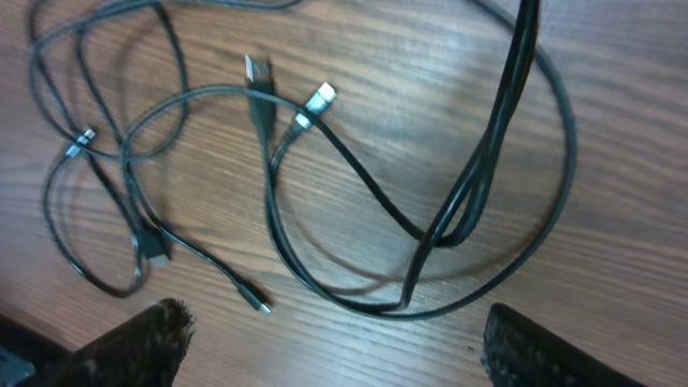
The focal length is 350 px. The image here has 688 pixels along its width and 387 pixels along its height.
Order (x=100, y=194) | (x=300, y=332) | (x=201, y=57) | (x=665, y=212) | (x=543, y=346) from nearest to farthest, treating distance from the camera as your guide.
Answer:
1. (x=543, y=346)
2. (x=665, y=212)
3. (x=201, y=57)
4. (x=300, y=332)
5. (x=100, y=194)

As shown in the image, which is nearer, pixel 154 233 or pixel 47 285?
pixel 154 233

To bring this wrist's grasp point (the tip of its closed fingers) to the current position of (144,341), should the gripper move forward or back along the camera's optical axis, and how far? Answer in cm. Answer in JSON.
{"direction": "back", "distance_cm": 1.8}

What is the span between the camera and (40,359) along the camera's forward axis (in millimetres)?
357

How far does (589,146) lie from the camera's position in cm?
16.6

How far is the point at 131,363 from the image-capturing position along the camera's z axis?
72 mm

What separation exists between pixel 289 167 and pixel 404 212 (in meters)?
0.077

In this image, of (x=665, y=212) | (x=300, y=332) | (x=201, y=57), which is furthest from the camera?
(x=300, y=332)

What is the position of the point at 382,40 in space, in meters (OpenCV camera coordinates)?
(0.022, -0.080, 0.184)

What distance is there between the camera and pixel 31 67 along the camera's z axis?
272 millimetres

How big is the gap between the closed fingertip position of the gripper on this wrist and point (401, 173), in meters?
0.119

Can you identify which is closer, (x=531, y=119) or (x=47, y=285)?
(x=531, y=119)

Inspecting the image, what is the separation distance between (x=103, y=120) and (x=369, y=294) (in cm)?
23.5

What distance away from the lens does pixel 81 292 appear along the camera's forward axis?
33.1 centimetres

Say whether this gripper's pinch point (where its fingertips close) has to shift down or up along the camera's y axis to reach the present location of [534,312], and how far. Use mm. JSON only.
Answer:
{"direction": "down", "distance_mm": 33}

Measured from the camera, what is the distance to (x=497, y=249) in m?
0.193

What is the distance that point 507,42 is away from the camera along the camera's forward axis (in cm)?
16.6

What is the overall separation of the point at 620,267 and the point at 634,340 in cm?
4.3

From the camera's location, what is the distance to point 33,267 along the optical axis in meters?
0.346

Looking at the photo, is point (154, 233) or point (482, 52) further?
point (154, 233)

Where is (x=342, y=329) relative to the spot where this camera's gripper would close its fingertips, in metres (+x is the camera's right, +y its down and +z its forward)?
(0.001, 0.061, 0.148)

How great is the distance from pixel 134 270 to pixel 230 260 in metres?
0.103

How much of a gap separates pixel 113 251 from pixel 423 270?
261mm

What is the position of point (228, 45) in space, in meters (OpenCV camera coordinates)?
(-0.069, -0.089, 0.213)

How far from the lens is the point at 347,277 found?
0.754 ft

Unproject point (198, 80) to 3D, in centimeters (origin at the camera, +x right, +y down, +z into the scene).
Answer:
(-9.3, -7.3, 22.6)

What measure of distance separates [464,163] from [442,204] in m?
0.026
